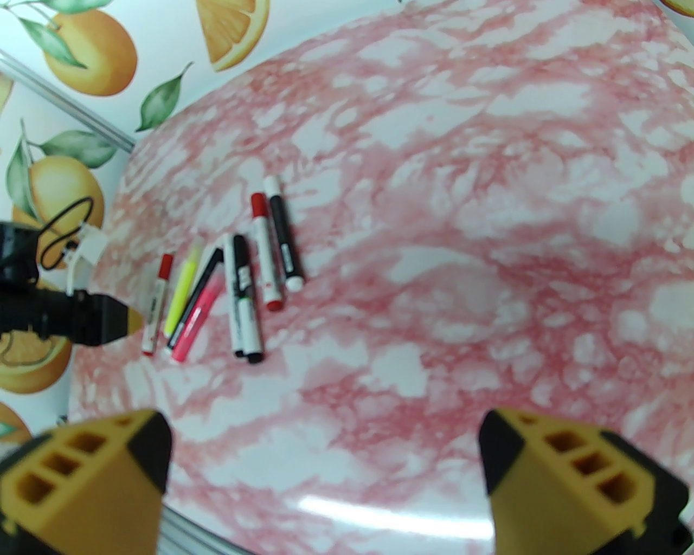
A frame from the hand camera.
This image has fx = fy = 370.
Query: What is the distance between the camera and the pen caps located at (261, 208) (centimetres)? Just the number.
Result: 38.8
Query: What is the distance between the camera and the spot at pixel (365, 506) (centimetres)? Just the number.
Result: 22.7
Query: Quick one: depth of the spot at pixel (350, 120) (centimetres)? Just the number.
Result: 38.2
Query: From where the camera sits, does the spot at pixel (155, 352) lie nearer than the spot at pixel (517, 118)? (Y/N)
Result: N.
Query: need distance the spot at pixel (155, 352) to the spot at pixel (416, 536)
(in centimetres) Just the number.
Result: 38.1
